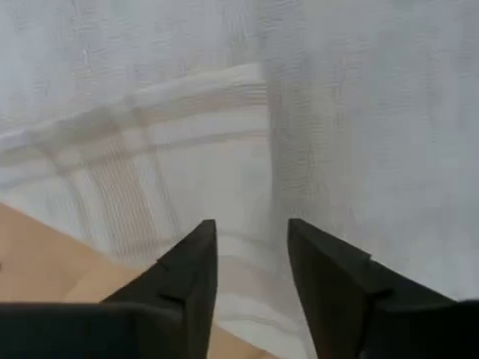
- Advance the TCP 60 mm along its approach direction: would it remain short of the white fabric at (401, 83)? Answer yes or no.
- no
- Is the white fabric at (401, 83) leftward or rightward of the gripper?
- right
